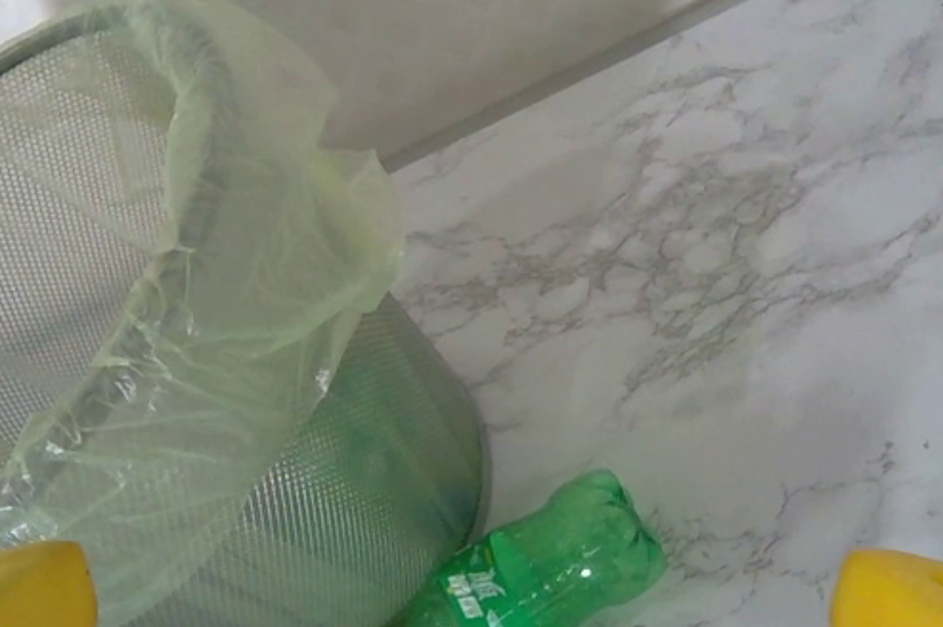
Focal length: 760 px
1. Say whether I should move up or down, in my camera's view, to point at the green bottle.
Needs to go down.
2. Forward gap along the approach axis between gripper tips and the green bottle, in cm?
Approximately 19.2 centimeters.
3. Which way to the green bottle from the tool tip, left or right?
For the green bottle, it's right.
